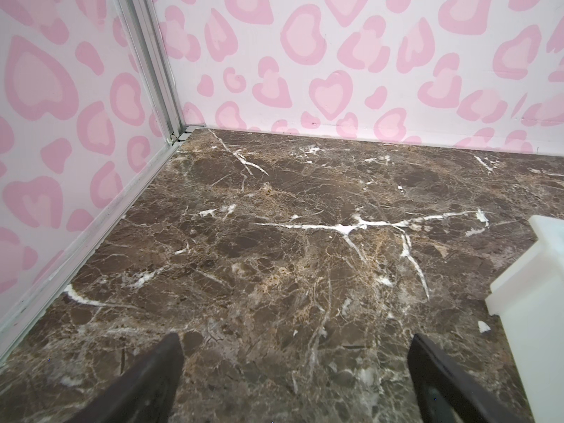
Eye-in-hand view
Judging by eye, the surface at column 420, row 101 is 38.9 cm from the camera.
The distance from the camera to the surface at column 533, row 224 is 16.5 cm.
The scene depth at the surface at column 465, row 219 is 27.5 cm.
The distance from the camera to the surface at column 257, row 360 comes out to 18.0 cm.
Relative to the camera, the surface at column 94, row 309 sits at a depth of 21.0 cm.
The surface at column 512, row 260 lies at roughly 23.5 cm from the camera.
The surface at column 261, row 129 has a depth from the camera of 46.6 cm.
